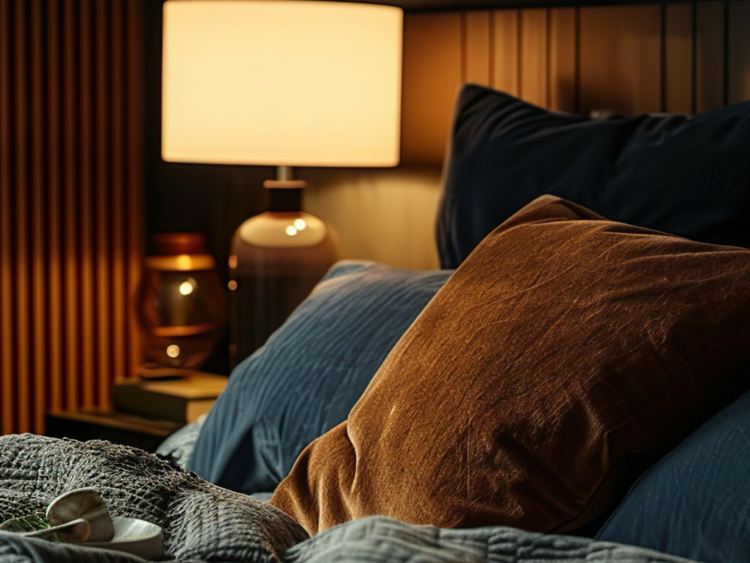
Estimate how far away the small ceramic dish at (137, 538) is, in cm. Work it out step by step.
Edge pixels: (113, 530), (163, 544)
True span: about 4.6 cm
Apparent span = sqrt((163 - 113)^2 + (544 - 530)^2) = 52 px
Focal length: about 1430 px
Distance = focal length * true span / apparent span = 1430 * 4.6 / 52 = 126.5 cm
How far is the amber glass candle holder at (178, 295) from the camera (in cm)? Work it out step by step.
Edge pixels: (182, 233), (182, 374)
True span: about 30.2 cm
Apparent span = 374 - 233 = 141 px
Distance = focal length * true span / apparent span = 1430 * 30.2 / 141 = 306.3 cm
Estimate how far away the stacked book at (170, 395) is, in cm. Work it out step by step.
Edge pixels: (112, 395), (225, 387)
True span: about 22.8 cm
Apparent span = sqrt((225 - 112)^2 + (395 - 387)^2) = 113 px
Distance = focal length * true span / apparent span = 1430 * 22.8 / 113 = 288.5 cm
